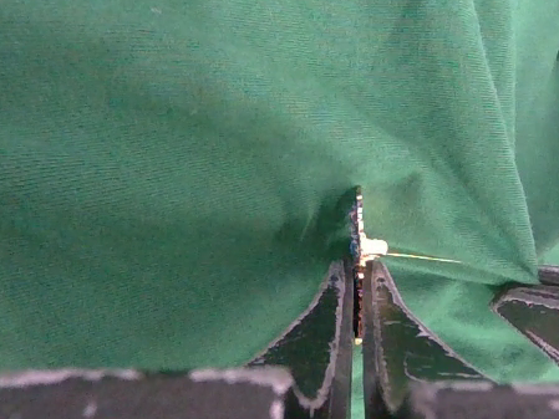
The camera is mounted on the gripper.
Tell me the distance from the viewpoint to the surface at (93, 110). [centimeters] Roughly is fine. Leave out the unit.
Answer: 11
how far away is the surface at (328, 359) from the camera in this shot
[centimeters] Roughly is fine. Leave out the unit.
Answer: 8
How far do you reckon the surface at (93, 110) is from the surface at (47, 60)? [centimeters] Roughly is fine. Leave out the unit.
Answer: 1
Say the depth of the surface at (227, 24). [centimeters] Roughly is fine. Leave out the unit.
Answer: 13
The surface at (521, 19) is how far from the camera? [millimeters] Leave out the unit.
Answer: 201
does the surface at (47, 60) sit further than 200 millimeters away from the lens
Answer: No.
